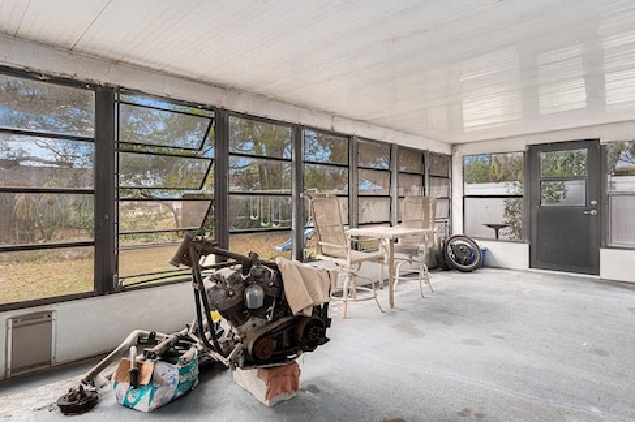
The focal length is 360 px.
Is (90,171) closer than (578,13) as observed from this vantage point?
No

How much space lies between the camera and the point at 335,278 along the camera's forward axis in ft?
7.71

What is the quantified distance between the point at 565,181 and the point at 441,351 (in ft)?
16.1

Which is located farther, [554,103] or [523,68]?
[554,103]

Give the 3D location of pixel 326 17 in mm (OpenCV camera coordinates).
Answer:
(60, -1288, 2370)

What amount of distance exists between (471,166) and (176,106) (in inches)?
234

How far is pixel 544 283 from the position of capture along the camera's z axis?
218 inches

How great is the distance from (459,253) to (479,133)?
7.36 feet

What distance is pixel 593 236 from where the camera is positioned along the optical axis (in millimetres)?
5893

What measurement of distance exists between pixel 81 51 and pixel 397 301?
13.4 feet

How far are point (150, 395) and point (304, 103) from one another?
140 inches

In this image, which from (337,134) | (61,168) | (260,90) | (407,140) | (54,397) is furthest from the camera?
(407,140)

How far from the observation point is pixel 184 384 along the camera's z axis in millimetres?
2273

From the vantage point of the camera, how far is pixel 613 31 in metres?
2.59

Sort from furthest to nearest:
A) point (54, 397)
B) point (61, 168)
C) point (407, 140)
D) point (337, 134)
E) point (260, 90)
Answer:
point (407, 140)
point (337, 134)
point (260, 90)
point (61, 168)
point (54, 397)

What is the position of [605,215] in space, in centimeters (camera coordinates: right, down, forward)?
(461, 7, 575)

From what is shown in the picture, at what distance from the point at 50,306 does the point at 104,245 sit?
579 mm

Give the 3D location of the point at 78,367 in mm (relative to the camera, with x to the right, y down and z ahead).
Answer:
(-1791, 1178, 2684)

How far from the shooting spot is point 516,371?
8.50 feet

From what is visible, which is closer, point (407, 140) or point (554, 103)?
point (554, 103)

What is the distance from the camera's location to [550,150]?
20.9 feet

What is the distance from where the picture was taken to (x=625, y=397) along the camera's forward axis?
87.9 inches

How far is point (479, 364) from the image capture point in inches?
107
